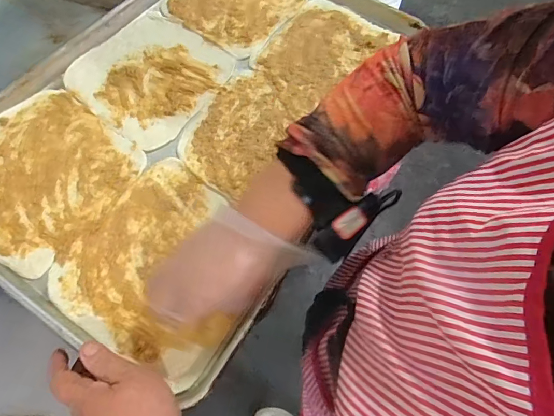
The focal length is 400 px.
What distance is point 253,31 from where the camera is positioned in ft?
1.879

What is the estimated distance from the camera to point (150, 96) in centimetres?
50.9

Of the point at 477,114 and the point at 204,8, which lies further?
the point at 204,8

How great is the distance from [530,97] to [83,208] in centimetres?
42.5

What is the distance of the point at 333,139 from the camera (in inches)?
13.01

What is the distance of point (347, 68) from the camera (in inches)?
22.08

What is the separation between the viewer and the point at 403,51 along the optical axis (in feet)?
1.054

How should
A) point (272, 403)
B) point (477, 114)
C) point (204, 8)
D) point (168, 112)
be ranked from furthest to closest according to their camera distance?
1. point (272, 403)
2. point (204, 8)
3. point (168, 112)
4. point (477, 114)

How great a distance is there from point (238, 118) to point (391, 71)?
0.773 feet

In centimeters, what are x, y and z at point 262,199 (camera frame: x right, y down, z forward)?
(-1.3, -0.9, 34.4)

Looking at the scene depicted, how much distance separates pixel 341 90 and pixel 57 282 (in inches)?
13.09

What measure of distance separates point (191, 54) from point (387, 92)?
33.5cm

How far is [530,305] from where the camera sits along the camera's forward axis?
0.194m

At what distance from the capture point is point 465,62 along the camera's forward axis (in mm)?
279

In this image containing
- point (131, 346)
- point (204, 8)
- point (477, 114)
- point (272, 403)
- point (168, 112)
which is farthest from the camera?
point (272, 403)

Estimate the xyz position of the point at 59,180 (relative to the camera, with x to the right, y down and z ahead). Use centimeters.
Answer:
(-24.8, -3.3, 45.1)

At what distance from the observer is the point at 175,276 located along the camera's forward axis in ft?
1.163

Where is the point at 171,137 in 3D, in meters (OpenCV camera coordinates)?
(-0.130, -0.089, 0.484)

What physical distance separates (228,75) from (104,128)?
0.178m

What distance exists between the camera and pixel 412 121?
0.328m

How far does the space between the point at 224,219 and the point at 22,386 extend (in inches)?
14.49

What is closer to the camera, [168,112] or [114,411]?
[114,411]
